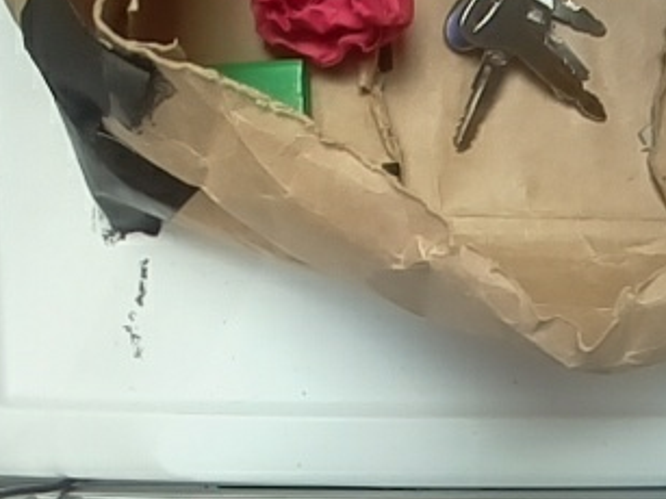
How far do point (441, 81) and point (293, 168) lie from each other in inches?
5.67

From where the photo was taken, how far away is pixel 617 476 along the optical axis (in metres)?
0.246

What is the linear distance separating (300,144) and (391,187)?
17 millimetres

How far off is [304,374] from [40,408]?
101 mm

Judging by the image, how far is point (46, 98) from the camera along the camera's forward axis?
27.0 centimetres

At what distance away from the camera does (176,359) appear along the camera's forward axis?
26.2 cm

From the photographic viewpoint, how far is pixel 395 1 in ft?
0.723

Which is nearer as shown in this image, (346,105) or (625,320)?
(625,320)

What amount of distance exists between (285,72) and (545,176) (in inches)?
3.83

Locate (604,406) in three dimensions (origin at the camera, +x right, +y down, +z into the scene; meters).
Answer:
(0.097, 0.056, 0.247)

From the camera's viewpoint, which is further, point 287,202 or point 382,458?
point 382,458

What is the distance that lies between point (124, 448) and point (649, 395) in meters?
0.193

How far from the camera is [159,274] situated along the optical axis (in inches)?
10.41

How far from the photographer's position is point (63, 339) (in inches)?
10.49

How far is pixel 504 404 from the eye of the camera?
0.251 metres

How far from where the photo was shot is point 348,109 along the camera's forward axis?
256mm

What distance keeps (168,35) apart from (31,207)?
8.0cm

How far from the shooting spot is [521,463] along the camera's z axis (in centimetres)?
24.9

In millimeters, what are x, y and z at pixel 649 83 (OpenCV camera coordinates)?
(112, -59, 253)

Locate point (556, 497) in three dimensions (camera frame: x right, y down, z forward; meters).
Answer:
(0.081, 0.089, 0.249)

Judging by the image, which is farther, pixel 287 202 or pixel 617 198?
pixel 617 198
